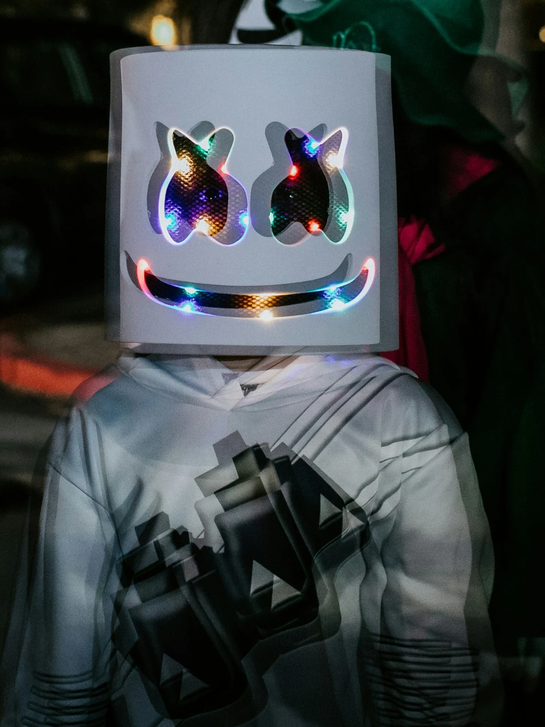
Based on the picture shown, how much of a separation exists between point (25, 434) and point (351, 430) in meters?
6.08

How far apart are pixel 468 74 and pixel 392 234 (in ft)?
2.97

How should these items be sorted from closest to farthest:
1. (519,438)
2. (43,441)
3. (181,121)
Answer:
(181,121) → (519,438) → (43,441)

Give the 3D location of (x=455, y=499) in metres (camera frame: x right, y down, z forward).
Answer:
(0.22, 0.16, 1.72)

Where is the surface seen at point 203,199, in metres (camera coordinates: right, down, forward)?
(-0.08, -0.19, 1.67)

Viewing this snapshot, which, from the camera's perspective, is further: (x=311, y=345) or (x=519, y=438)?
(x=519, y=438)

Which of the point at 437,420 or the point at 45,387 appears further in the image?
the point at 45,387

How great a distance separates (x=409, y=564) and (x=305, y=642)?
0.16 m

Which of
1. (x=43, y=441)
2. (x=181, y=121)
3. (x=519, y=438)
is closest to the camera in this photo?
(x=181, y=121)

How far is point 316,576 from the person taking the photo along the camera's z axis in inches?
67.8

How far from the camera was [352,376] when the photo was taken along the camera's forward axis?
1.73 metres

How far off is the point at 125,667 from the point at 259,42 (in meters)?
1.65

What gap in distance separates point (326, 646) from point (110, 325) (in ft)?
1.53

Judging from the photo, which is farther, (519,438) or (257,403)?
(519,438)

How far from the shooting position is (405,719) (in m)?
1.71

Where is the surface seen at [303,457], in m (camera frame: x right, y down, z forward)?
(0.04, 0.11, 1.70)

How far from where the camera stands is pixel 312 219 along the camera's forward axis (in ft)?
5.49

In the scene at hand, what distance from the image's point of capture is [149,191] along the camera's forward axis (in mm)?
1675

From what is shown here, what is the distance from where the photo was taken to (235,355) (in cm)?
173

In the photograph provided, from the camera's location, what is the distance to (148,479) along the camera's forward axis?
171 centimetres

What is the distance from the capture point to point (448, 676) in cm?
172

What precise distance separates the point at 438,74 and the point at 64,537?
1132mm

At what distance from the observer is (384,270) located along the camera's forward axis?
1713mm
